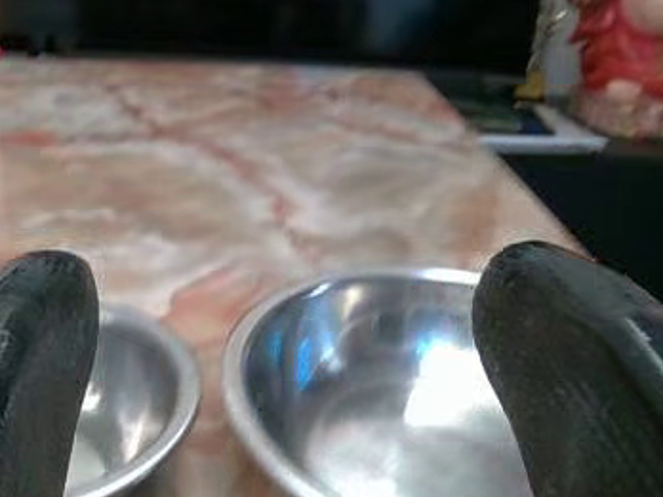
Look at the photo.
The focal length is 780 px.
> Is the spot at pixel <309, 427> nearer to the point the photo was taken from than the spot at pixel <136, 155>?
yep
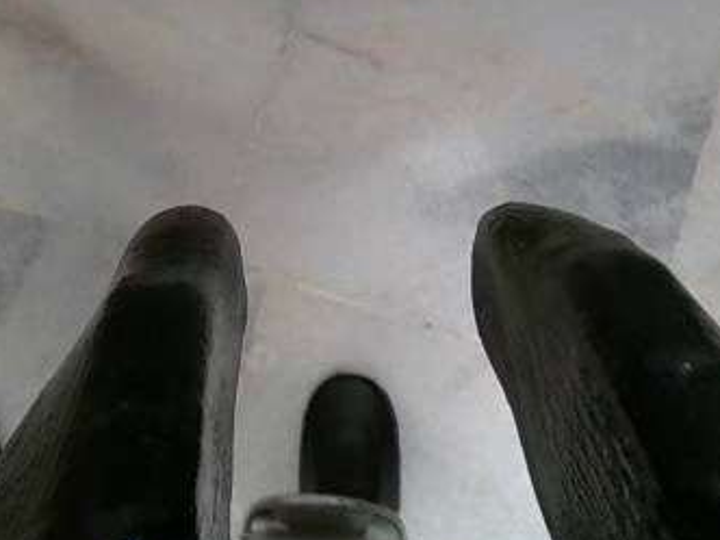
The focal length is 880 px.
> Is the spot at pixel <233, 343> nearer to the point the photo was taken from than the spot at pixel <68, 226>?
yep
